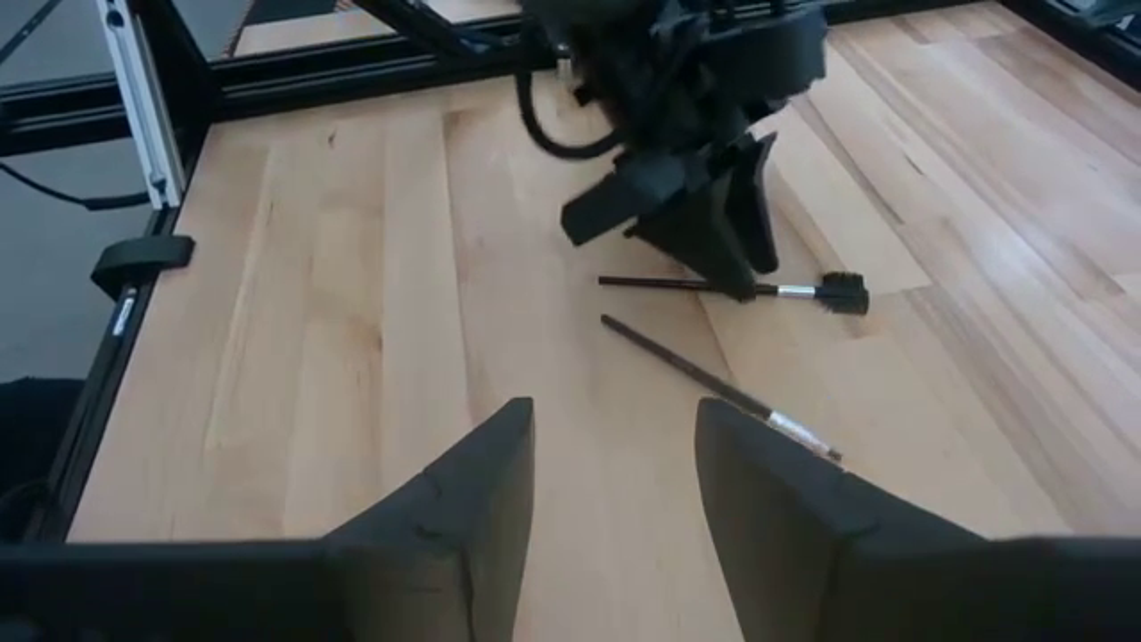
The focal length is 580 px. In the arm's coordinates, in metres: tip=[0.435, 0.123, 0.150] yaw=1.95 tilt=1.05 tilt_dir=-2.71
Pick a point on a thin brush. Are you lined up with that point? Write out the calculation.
Thin brush: pixel (667, 355)
Spot straight below the gripper: (625, 623)
Offset right in the picture: about 0.030 m
Offset up in the picture: about 0.130 m
Picture right, in the arm's axes = (cos(yaw), sin(yaw)) = (cos(1.95), sin(1.95)) = (-0.370, 0.929)
Picture up, in the arm's axes = (-sin(yaw), cos(yaw)) = (-0.929, -0.370)
Move = offset right * picture right + offset up * picture up = 0.030 * (-0.370, 0.929) + 0.130 * (-0.929, -0.370) = (-0.132, -0.020) m
Goal = tip + move = (0.435, 0.123) + (-0.132, -0.020) = (0.303, 0.103) m
Length of the move = sqrt((-0.132)^2 + (-0.020)^2) = 0.134 m
Lined up (within 0.02 m)? 0.134 >= 0.02, so no
